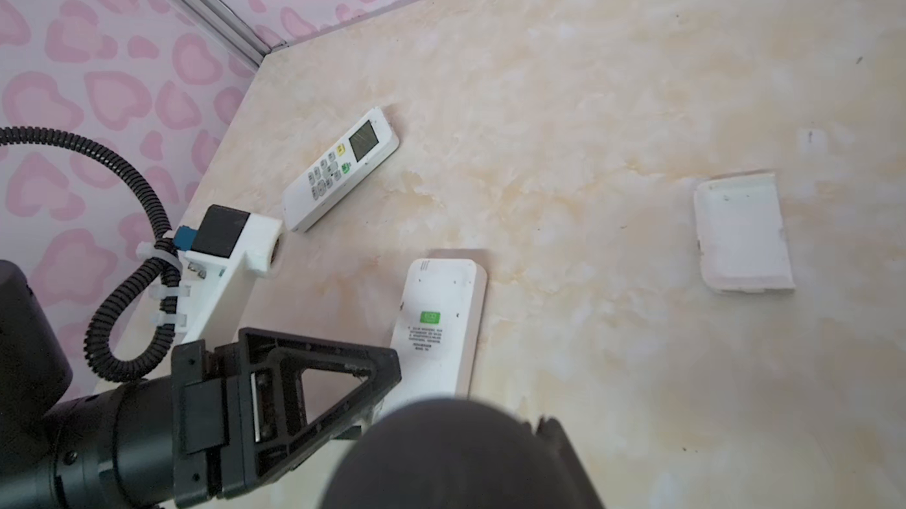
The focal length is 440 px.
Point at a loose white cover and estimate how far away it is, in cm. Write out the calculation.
Pixel: (742, 233)
Endpoints: (732, 176), (750, 293)
Size in pixels = √((750 − 732)² + (293 − 176)²) = 118 px
Real size ≈ 5.8 cm
Depth = focal length × real size / size in pixels = 440 × 5.8 / 118 = 21.6 cm
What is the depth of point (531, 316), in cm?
25.8
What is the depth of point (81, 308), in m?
0.546
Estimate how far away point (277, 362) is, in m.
0.211
